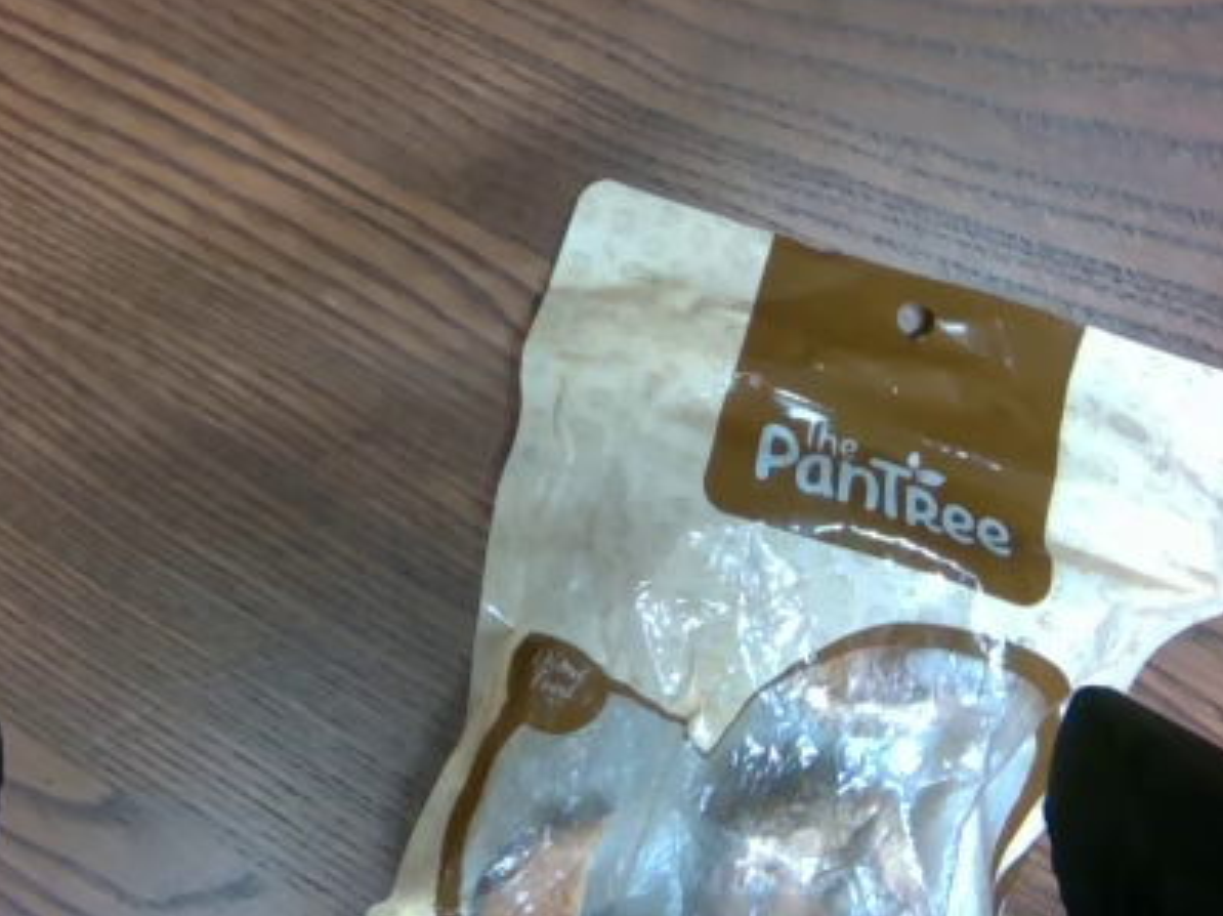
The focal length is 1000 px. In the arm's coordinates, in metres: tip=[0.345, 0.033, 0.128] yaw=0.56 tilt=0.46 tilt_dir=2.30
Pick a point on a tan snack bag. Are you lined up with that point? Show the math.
Tan snack bag: pixel (883, 499)
Where the gripper would land: (548, 550)
Error right in the image ≈ 0.067 m
Error up in the image ≈ 0.012 m
Image right, in the arm's axes = (cos(yaw), sin(yaw)) = (cos(0.56), sin(0.56)) = (0.847, 0.531)
Image up, in the arm's axes = (-sin(yaw), cos(yaw)) = (-0.531, 0.847)
Move = error right × image right + error up × image up = 0.067 × (0.847, 0.531) + 0.012 × (-0.531, 0.847) = (0.050, 0.046) m
Goal = tip + move = (0.345, 0.033) + (0.050, 0.046) = (0.395, 0.079) m
Distance to move = √(0.050² + 0.046²) = 0.068 m
Lined up (within 0.02 m)? 0.068 ≥ 0.02, so no
